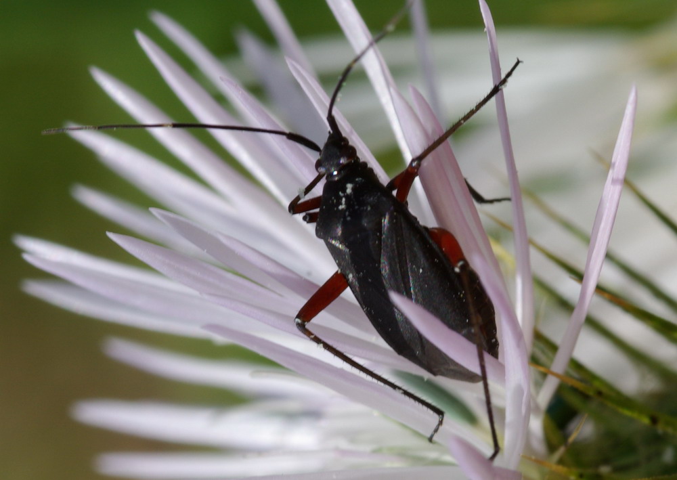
> How much does the narrow petal at x=595, y=246 measure along its longest side?
Roughly 0.010m
> How far is the narrow petal at x=595, y=246 from me, looking through this camera?
Roughly 0.034m
> Please report the distance between the lens and the true bug.
Roughly 0.038m
